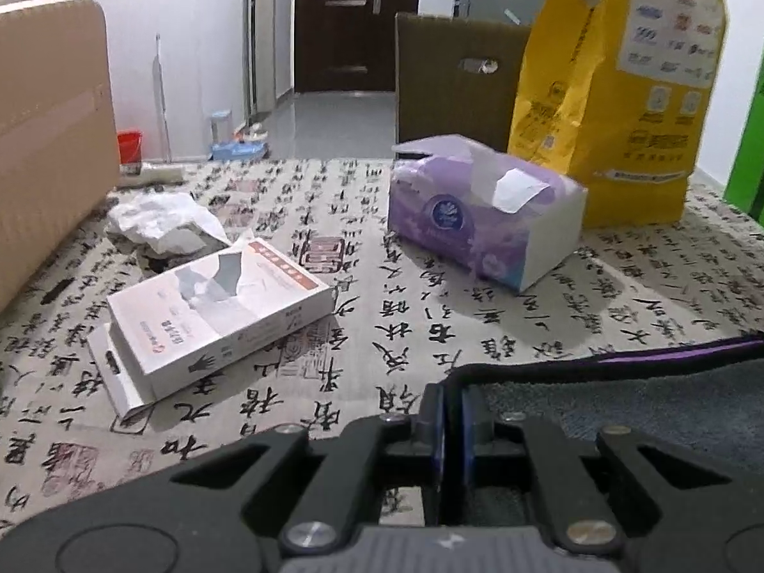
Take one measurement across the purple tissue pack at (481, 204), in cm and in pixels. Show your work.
Actual span ≈ 8.8 cm
Edge pixels: (459, 262), (502, 154)
Span in the image = √((502 − 459)² + (262 − 154)²) = 116 px
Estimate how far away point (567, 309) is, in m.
0.328
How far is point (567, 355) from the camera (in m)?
0.286
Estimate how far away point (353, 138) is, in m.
3.011
